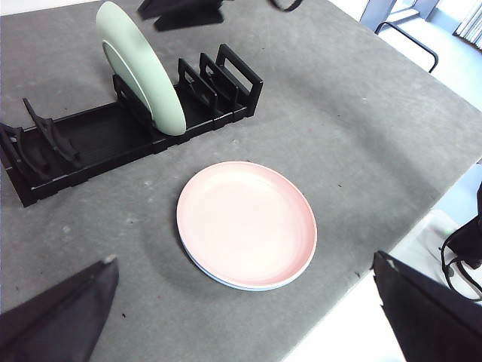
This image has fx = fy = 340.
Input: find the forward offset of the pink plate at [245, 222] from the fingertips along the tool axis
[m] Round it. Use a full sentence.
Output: In the pointing direction, the distance still to close between the jaws and the pink plate at [245, 222] is 0.35 m.
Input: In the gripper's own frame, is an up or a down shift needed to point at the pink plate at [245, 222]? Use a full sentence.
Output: In the gripper's own frame, pointing straight at the pink plate at [245, 222] requires the gripper to move down.
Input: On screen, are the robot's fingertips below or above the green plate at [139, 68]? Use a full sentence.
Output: In the image, the robot's fingertips are below the green plate at [139, 68].
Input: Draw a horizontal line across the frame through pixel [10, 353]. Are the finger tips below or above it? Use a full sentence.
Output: The finger tips appear above pixel [10, 353] in the frame.
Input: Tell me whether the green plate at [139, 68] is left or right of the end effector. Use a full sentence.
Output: Horizontally, the green plate at [139, 68] is offset from the gripper to the left.
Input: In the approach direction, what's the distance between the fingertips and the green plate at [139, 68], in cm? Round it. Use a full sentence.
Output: Measured along the approach axis, the fingertips are short of the green plate at [139, 68] by 33 cm.
